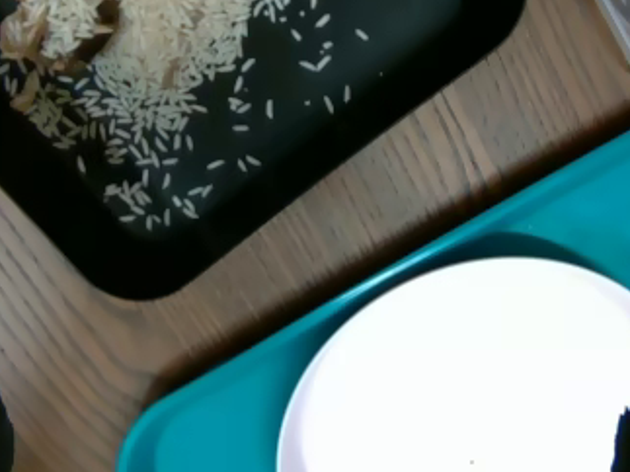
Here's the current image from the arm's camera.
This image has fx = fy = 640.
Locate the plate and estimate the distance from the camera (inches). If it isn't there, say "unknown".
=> (x=471, y=406), 11.5 inches
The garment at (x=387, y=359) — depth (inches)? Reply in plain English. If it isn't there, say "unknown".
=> unknown
